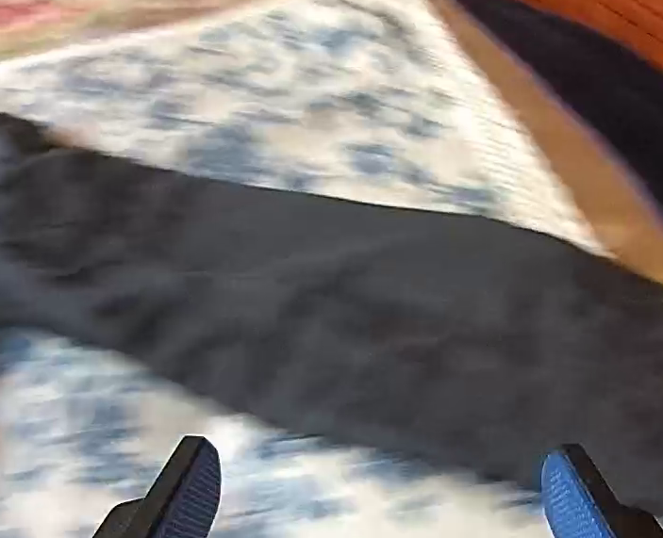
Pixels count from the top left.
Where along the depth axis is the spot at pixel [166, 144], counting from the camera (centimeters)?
around 43.0 cm
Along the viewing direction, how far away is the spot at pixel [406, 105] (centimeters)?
around 42.3 cm
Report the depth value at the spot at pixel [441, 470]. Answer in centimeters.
around 20.3 cm
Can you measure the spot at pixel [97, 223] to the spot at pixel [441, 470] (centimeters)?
around 23.8 cm
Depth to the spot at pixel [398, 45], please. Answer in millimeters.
around 492 mm
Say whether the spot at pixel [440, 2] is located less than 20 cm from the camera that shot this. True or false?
false
